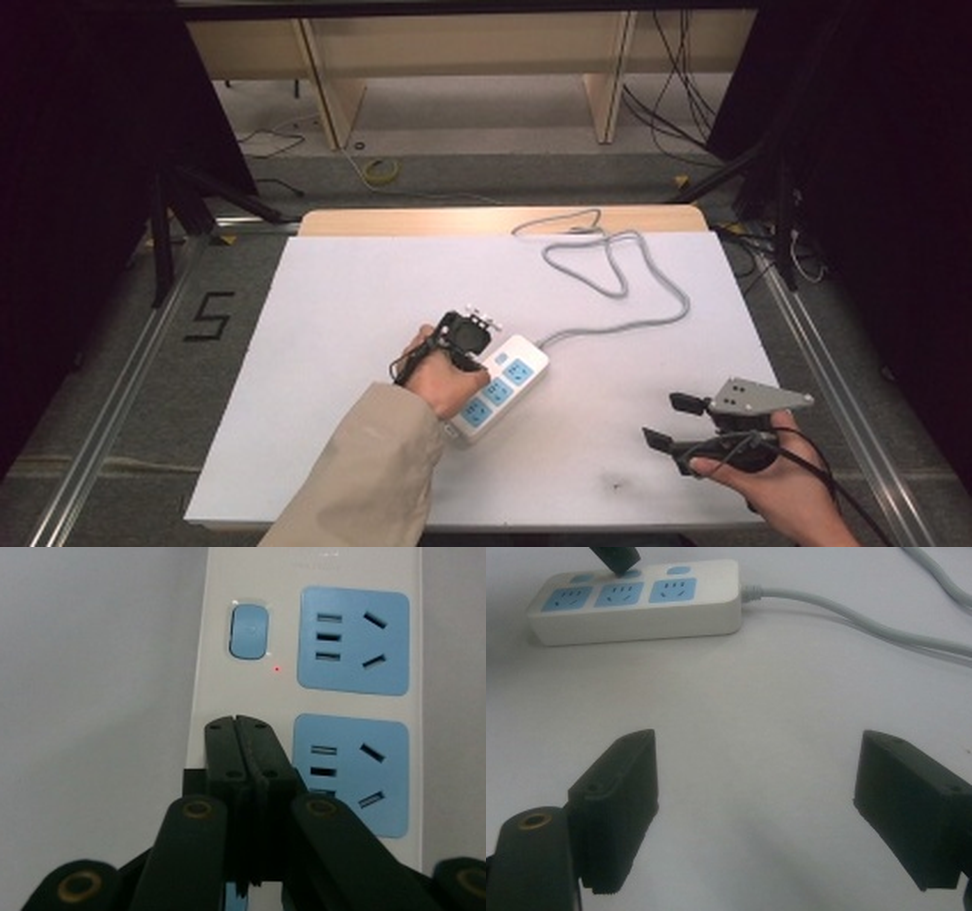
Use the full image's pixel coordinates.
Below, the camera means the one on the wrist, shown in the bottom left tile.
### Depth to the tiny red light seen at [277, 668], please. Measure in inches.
4.8 inches

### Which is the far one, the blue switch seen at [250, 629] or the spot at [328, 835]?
The blue switch seen at [250, 629]

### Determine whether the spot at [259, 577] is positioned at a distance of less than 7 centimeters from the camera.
No

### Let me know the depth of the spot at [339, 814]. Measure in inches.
2.9 inches

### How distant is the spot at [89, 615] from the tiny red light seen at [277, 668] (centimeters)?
8.3 centimeters

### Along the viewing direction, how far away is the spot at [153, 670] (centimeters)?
14.7 centimeters

